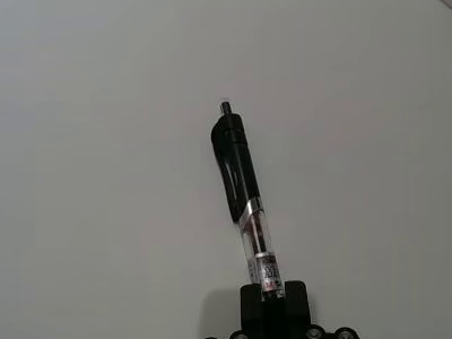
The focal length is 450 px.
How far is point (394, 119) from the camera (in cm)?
21.8
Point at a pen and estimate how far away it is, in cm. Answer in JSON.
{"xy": [228, 140], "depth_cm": 19.5}
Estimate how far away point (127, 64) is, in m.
0.222
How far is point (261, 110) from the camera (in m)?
0.216
